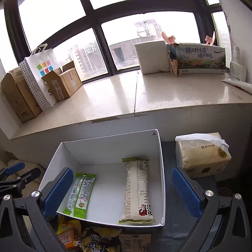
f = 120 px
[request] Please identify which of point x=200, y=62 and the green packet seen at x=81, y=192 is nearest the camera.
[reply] Looking at point x=200, y=62 and the green packet seen at x=81, y=192, what sits nearer the lens is the green packet seen at x=81, y=192.
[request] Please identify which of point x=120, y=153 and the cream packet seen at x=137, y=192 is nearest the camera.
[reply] Looking at point x=120, y=153 and the cream packet seen at x=137, y=192, what sits nearer the lens is the cream packet seen at x=137, y=192.
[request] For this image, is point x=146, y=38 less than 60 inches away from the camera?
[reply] Yes
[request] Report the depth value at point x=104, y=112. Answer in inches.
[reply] Point x=104, y=112 is at a depth of 15.0 inches.
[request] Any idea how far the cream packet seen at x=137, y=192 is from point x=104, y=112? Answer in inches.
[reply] The cream packet seen at x=137, y=192 and point x=104, y=112 are 10.2 inches apart.
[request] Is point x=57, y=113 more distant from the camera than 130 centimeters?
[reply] No
